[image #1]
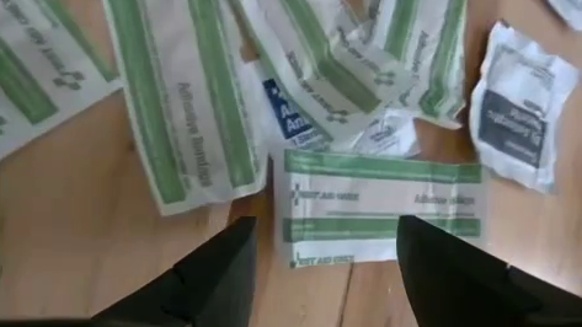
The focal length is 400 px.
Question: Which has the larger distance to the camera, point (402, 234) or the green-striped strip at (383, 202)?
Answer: The green-striped strip at (383, 202)

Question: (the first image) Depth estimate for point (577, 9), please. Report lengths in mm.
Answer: 165 millimetres

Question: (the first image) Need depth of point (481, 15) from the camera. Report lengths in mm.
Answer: 148 millimetres

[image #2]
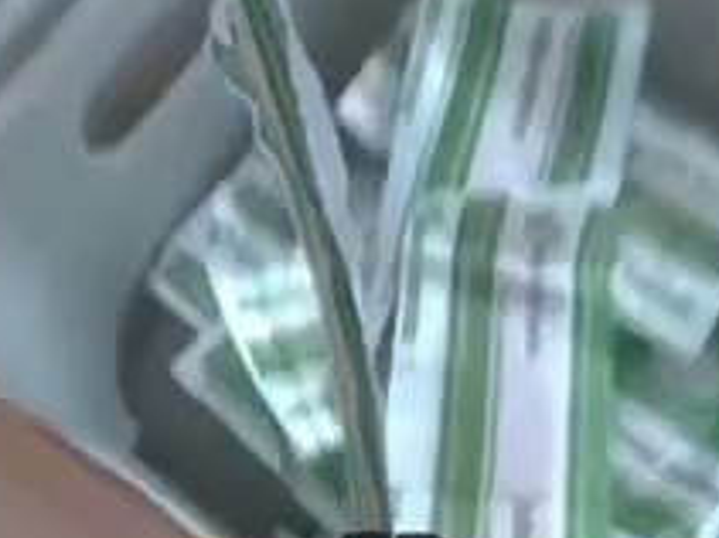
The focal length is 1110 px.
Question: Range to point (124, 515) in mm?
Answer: 218 millimetres

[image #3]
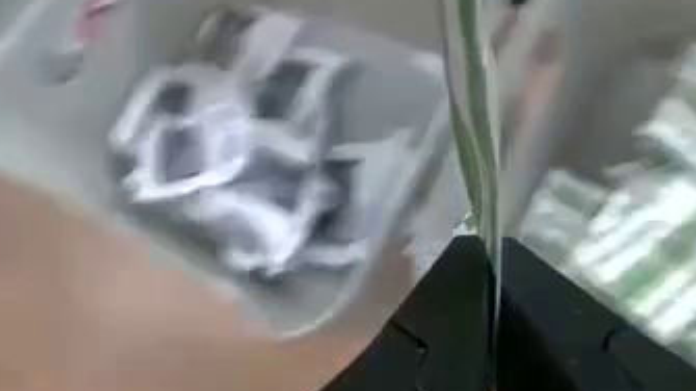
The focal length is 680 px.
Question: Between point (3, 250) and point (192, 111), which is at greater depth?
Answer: Point (3, 250)

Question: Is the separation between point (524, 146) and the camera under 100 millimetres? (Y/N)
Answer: N

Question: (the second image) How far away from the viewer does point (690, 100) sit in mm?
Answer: 231 millimetres

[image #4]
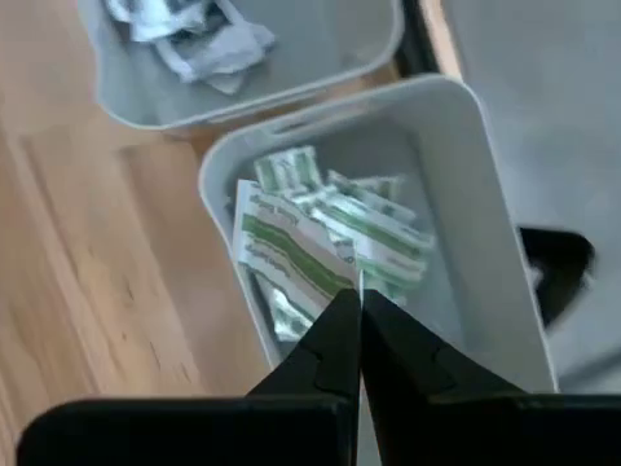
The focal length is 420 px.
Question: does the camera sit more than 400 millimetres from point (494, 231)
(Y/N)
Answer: N

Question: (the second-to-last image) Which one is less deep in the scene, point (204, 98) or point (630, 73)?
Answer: Point (630, 73)

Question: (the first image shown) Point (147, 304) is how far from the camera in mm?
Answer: 61 millimetres

